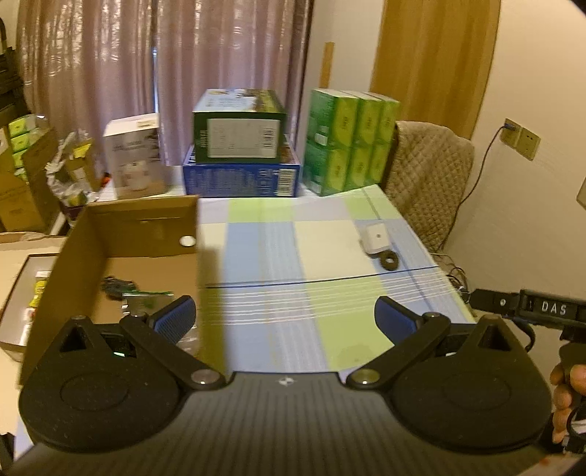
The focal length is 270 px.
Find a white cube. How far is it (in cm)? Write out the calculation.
Position in the image: (377, 234)
Edge pixels: (369, 224), (379, 253)
Size in the image = sqrt((379 - 369)^2 + (253 - 224)^2) = 31 px
Actual size ≈ 6.3 cm
Depth = focal length * actual size / size in the image = 270 * 6.3 / 31 = 54.9 cm
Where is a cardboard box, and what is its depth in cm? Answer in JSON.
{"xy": [121, 223], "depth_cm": 41.7}
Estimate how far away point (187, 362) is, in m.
0.065
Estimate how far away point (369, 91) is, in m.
0.731
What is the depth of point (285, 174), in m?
0.644
